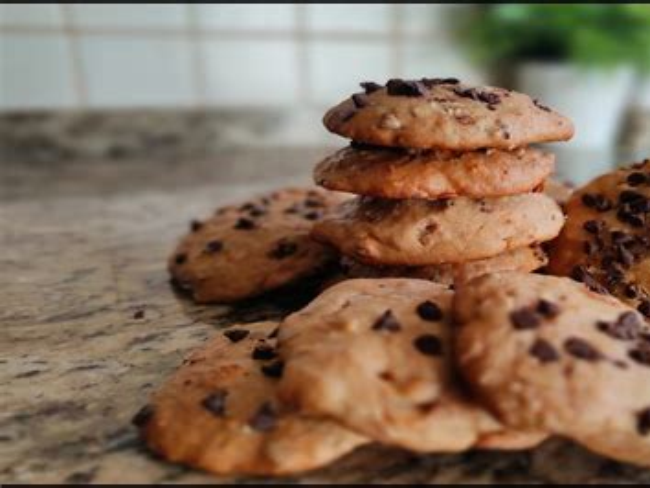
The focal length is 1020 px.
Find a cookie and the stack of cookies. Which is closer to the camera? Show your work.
Cookie: at (590, 369), depth ~ 24.8 cm
Stack of cookies: at (441, 180), depth ~ 29.2 cm
Comparison: 24.8 < 29.2
Closer: cookie
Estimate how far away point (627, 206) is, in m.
0.317
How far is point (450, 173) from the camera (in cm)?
29.3
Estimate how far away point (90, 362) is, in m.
0.299
